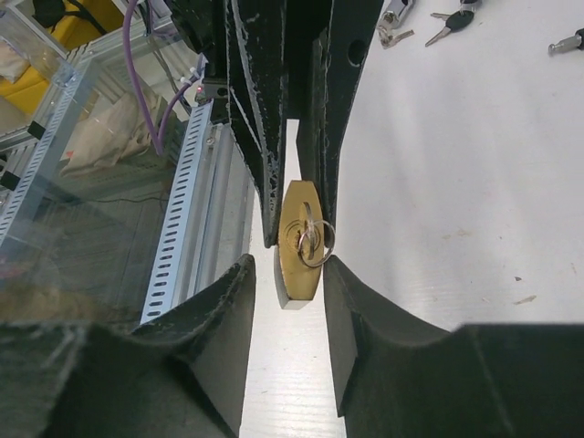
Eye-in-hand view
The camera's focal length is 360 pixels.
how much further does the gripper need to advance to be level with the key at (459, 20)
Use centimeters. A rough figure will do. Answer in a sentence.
I'd say 35 centimetres.

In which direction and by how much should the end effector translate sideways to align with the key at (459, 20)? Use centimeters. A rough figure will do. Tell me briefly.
19 centimetres right or so.

